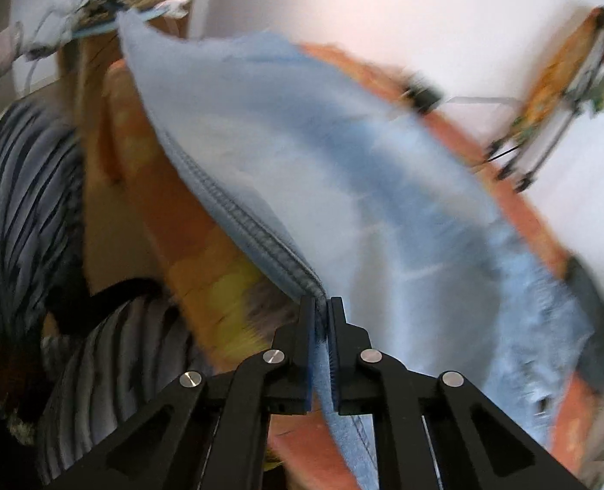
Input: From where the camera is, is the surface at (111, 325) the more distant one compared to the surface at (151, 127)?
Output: no
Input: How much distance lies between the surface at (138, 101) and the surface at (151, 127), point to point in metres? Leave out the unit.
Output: 0.081
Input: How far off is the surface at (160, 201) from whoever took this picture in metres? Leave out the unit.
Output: 0.206
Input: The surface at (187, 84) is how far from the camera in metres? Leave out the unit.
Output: 0.305
